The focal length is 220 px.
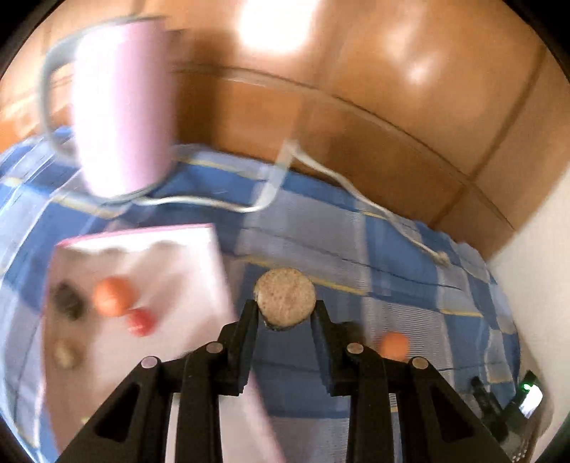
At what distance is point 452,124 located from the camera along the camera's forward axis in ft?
0.89

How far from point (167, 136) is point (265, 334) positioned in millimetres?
276

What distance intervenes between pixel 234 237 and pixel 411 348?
11.27 inches

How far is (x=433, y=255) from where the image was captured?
14.93 inches

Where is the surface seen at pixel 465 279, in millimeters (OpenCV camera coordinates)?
(448, 78, 399)

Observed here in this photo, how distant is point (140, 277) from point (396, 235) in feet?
1.29

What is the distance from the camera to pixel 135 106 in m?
0.16

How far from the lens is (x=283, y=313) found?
0.10m

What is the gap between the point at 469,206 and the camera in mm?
405

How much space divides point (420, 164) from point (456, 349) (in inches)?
14.34

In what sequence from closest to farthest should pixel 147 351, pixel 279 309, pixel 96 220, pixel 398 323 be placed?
pixel 279 309 < pixel 147 351 < pixel 96 220 < pixel 398 323

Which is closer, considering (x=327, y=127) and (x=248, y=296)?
(x=248, y=296)

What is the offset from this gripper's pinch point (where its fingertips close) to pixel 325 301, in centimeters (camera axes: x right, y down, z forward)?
(5.1, 2.9, 12.2)

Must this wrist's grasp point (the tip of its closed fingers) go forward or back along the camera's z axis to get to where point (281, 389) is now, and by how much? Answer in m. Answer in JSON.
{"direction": "forward", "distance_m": 0.045}

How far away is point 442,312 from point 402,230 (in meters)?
0.18

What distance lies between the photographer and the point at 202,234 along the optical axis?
22.2 centimetres

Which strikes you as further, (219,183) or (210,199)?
(219,183)

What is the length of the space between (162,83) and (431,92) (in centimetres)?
41.3

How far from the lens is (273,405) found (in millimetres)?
163

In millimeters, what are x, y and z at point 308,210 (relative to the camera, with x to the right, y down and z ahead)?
(40, -59, 339)

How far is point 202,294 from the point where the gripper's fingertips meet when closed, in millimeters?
109

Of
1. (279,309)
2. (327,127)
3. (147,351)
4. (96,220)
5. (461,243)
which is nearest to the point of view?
(279,309)

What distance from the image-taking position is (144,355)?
0.490ft

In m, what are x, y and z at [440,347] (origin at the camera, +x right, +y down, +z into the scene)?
(0.256, 0.161, 0.261)

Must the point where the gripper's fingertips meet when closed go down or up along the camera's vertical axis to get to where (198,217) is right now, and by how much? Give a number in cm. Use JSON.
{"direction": "up", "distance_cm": 7.3}

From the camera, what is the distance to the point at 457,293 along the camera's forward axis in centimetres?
31.6
